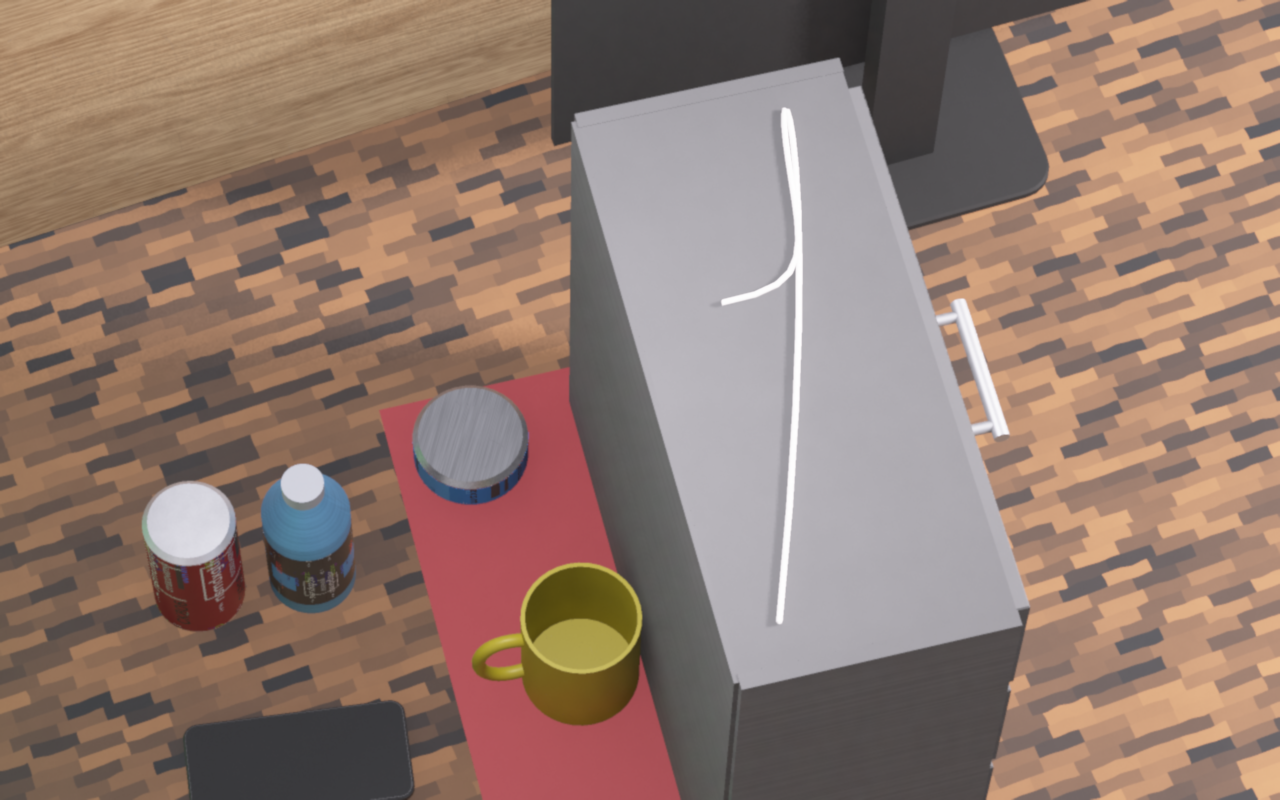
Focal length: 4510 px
spatial distance the mug at <574, 645> to the phone at <303, 755> = 0.21 m
spatial distance the can at <194, 556> to the point at <875, 272> = 0.55 m
spatial distance the point at <223, 494> to the point at <1250, 213> = 0.83 m
spatial distance the point at <1238, 439> to the point at <783, 423> = 0.58 m
spatial distance the point at <632, 641> to the point at <716, 282> = 0.34 m
